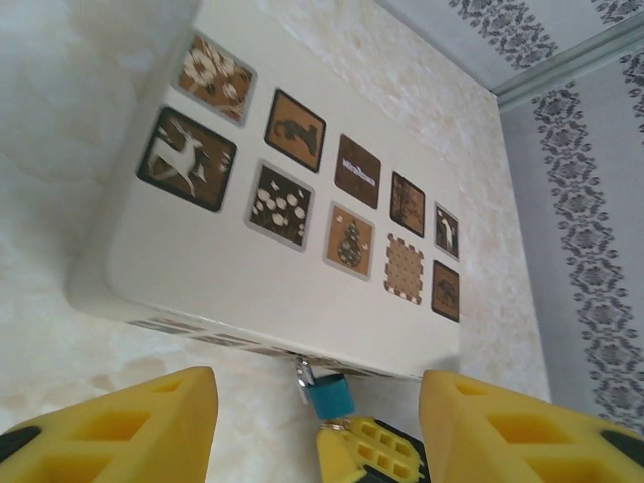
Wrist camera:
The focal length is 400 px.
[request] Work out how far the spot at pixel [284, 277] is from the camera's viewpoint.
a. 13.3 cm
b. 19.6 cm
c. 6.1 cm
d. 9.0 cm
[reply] b. 19.6 cm
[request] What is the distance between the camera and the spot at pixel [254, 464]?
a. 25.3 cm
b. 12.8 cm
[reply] a. 25.3 cm
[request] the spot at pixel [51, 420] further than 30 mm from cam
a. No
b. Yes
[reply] b. Yes
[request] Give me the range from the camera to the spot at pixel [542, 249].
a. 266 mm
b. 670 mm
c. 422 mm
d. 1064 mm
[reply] b. 670 mm
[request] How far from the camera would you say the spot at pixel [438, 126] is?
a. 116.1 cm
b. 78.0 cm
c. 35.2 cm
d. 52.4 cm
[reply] d. 52.4 cm
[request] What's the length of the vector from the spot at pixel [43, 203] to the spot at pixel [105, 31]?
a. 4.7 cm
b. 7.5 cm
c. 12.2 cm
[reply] c. 12.2 cm
